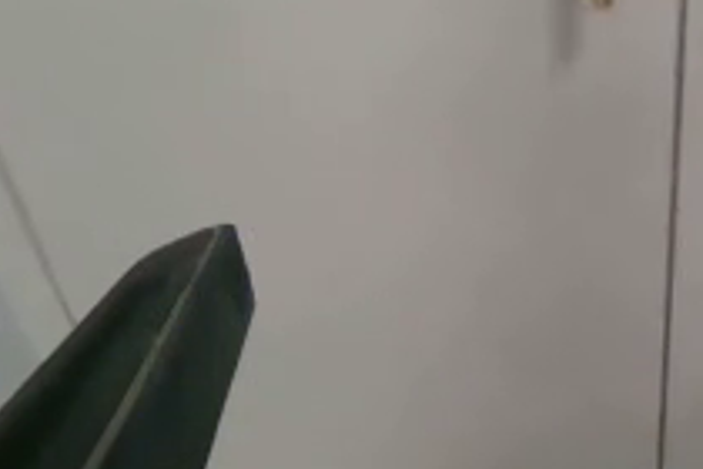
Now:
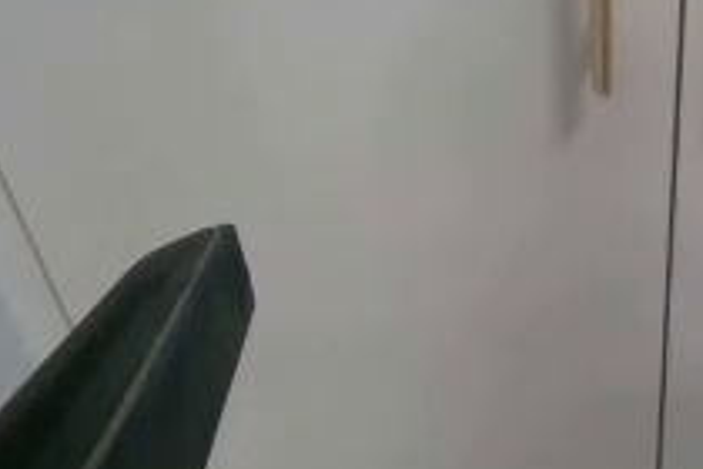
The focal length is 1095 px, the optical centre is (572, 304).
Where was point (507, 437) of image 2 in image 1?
[505, 396]
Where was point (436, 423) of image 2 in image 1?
[432, 381]
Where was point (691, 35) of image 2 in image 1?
out of view
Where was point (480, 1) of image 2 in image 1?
out of view
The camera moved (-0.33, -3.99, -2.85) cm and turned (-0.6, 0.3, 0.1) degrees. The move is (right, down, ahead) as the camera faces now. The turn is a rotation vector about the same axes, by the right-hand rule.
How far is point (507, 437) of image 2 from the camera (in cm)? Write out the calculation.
Match in image 1: (505, 396)
Lens distortion: small
Corrected for the turn = (505, 396) rotated by (0.6, -0.3, -0.1) degrees = (499, 385)
Disparity in y = 385 - 437 = -52 px
Pixels from centre = 385 - 304 = 81 px
Depth = (focal length · move down - pixels from centre · move ahead) / disparity = (1095 · (-3.99) - 81 · (-2.85)) / (-52) = (-4369.05 - (-230.85)) / (-52) = -4138.2 / (-52) = 79.6 cm
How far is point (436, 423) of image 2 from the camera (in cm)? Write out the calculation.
Match in image 1: (432, 381)
Lens distortion: small
Corrected for the turn = (432, 381) rotated by (0.6, -0.3, -0.1) degrees = (426, 370)
Disparity in y = 370 - 423 = -53 px
Pixels from centre = 370 - 304 = 66 px
Depth = (focal length · move down - pixels from centre · move ahead) / disparity = (1095 · (-3.99) - 66 · (-2.85)) / (-53) = (-4369.05 - (-188.1)) / (-53) = -4180.95 / (-53) = 78.9 cm
